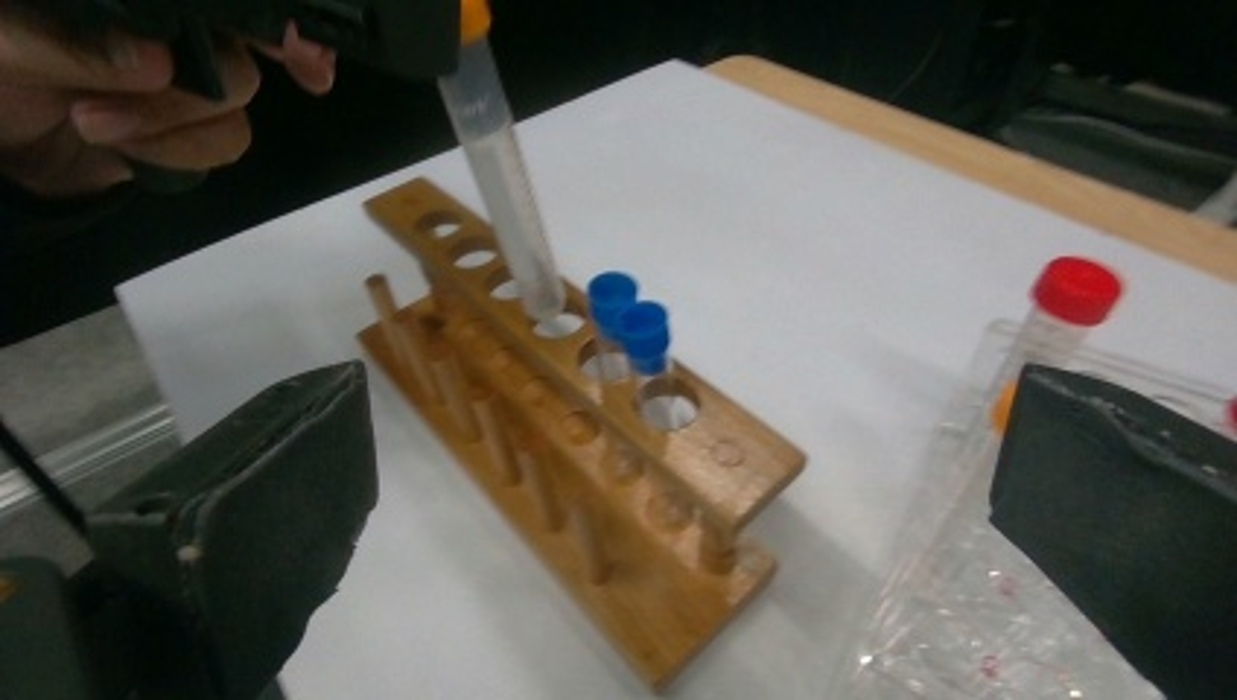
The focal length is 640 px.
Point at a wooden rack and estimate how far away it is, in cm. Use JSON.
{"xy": [628, 497], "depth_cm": 26.9}
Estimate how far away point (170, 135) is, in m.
0.200
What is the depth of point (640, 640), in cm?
22.8
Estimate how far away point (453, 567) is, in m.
0.268
